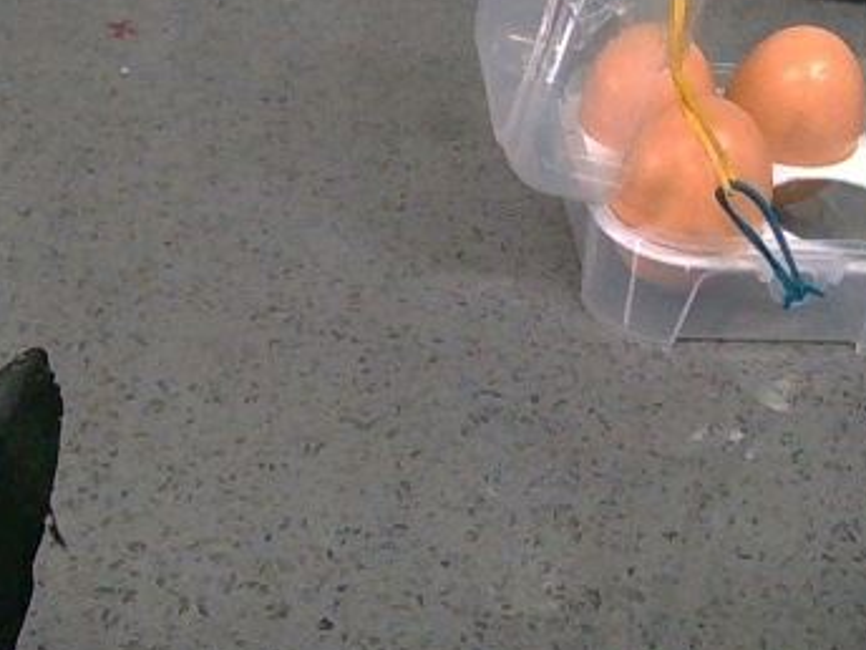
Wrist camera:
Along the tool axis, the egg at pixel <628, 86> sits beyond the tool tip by 5.3 inches.
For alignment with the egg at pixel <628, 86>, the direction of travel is right.
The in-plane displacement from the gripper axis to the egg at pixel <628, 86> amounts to 1.9 inches right and 1.2 inches down.
